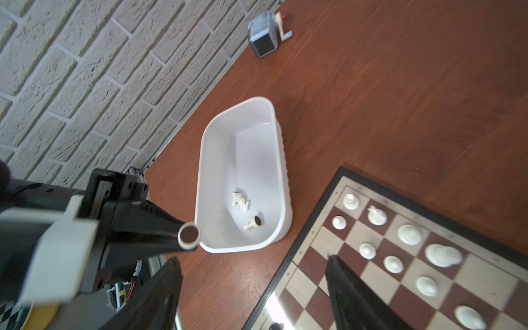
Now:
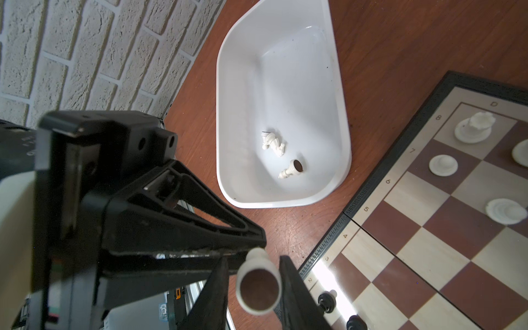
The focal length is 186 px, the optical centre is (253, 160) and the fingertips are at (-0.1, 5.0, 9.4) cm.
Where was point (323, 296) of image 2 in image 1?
[273, 326]
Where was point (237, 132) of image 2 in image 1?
[213, 191]
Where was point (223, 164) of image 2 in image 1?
[200, 216]
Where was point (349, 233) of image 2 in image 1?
[290, 271]
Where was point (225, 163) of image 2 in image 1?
[202, 216]
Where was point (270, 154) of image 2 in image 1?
[238, 210]
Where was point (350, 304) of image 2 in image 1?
[292, 327]
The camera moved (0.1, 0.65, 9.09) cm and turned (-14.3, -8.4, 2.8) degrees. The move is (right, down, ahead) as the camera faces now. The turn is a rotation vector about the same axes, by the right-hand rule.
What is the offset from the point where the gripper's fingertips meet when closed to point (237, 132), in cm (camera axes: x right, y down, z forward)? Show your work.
Match in image 1: (213, 191)
Lens distortion: small, but non-square pixels can throw off triangulation
Depth by eye ≈ 28.5 cm
Right of the camera ≈ -2.4 cm
Down from the camera ≈ -4.0 cm
Offset = (right, down, depth) - fingertips = (-2.4, -4.0, 28.5) - (-0.1, 5.0, 9.4) = (-2.3, -9.0, 19.1) cm
Between the fingers? no
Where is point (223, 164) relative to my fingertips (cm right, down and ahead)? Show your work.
Match in image 1: (200, 216)
Lens distortion: small
Without the rotation = (200, 216) rotated by (14.3, 8.4, -2.8) degrees = (232, 169)
Shift in x = 232 - 223 = 9 px, too small to triangulate
Depth by eye ≈ 25.1 cm
Right of the camera = (x - centre x) * depth / focal length = (223 - 253) * 25.1 / 186 = -4.0 cm
Down from the camera = (y - centre y) * depth / focal length = (164 - 160) * 25.1 / 186 = 0.5 cm
Offset = (right, down, depth) - fingertips = (-4.0, 0.5, 25.1) - (-0.1, 5.0, 9.4) = (-3.9, -4.5, 15.7) cm
Between the fingers? no
